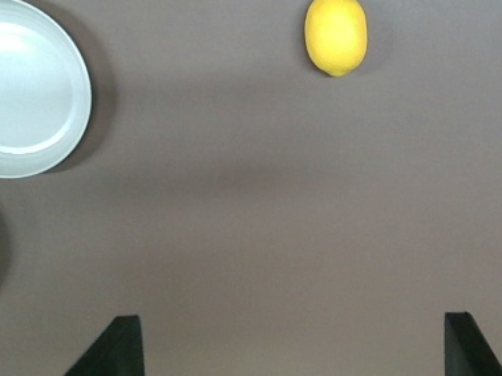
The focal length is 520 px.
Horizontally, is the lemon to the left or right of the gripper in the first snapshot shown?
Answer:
right
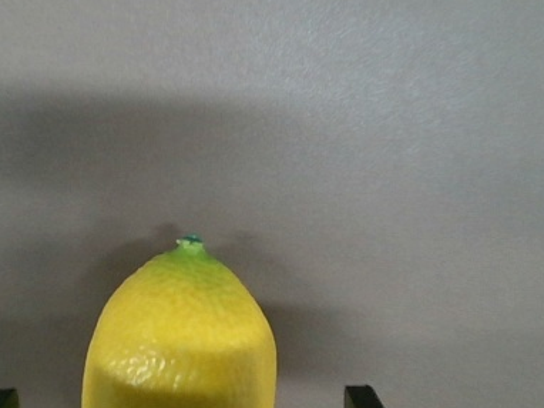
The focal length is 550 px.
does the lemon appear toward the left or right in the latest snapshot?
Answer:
left
